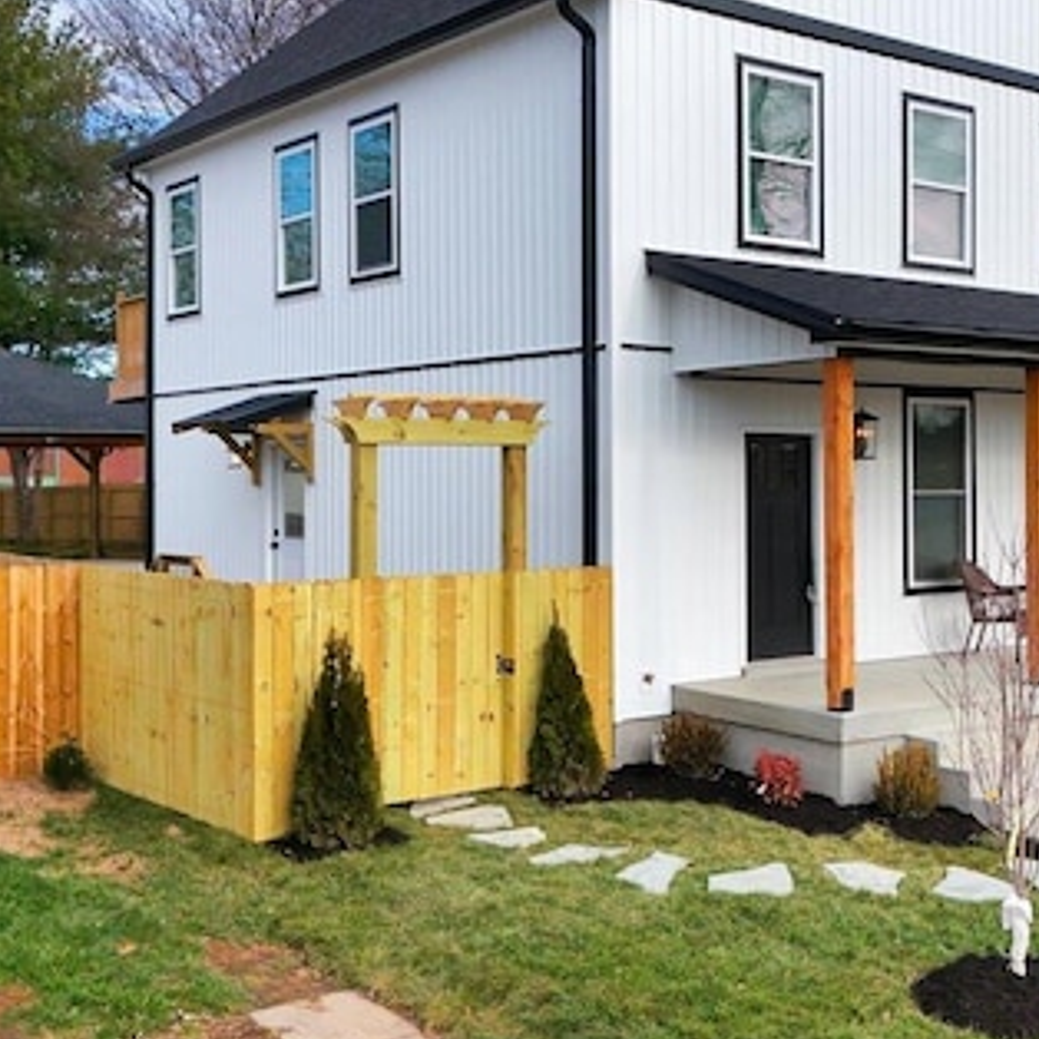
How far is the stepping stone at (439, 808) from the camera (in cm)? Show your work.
Endpoints: (408, 813), (477, 802)
True size ≈ 41.1 cm
Size in the image = sqrt((477 - 408)^2 + (813 - 802)^2) = 70 px
Focal length ≈ 1430 px
Depth = focal length * true size / size in the image = 1430 * 41.1 / 70 = 839.6 cm
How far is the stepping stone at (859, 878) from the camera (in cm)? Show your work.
Endpoints: (825, 869), (900, 884)
True size ≈ 38.3 cm
Size in the image = sqrt((900 - 825)^2 + (884 - 869)^2) = 76 px
Depth = focal length * true size / size in the image = 1430 * 38.3 / 76 = 720.6 cm
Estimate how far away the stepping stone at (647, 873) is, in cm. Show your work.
Endpoints: (617, 873), (681, 873)
True size ≈ 31.9 cm
Size in the image = 681 - 617 = 64 px
Depth = focal length * true size / size in the image = 1430 * 31.9 / 64 = 712.8 cm
